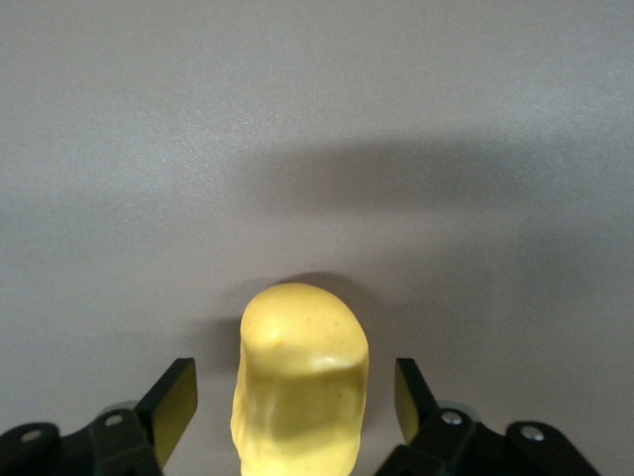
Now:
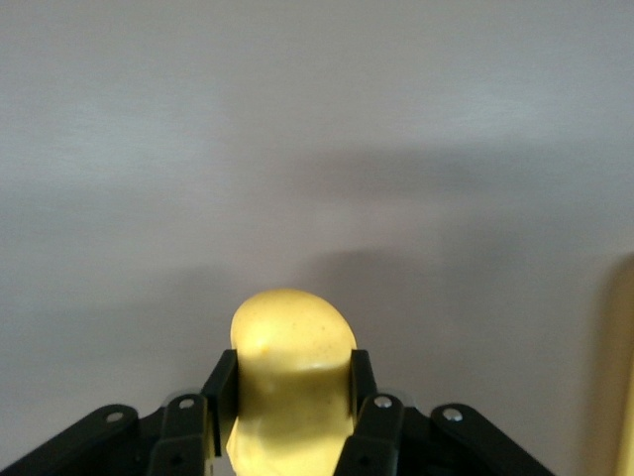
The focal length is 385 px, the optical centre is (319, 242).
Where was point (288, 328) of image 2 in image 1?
moved
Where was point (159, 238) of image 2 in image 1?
[516, 219]
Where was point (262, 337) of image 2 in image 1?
moved
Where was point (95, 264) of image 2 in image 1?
[424, 257]
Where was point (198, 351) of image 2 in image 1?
[546, 375]
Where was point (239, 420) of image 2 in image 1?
moved
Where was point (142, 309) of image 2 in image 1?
[478, 319]
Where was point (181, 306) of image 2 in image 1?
[532, 314]
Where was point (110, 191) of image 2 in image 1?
[457, 155]
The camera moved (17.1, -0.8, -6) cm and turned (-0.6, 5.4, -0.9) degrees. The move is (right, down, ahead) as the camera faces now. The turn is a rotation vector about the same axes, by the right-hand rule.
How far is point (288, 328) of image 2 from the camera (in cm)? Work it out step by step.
Match in image 1: it moved, so can't triangulate
Depth by eye ~ 14.6 cm
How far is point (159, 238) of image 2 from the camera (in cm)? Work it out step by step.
Match in image 1: (516, 219)
Lens distortion: small
Corrected for the turn = (516, 219) rotated by (0.6, -5.4, 0.9) degrees = (473, 219)
Disparity in x = 473 - 159 = 314 px
Pixels from centre = 473 - 319 = 154 px
Depth = (focal length * move right - pixels from centre * move ahead) / disparity = (385 * 17.1 - 154 * (-6)) / 314 = (6583.5 - (-924)) / 314 = 7507.5 / 314 = 23.9 cm
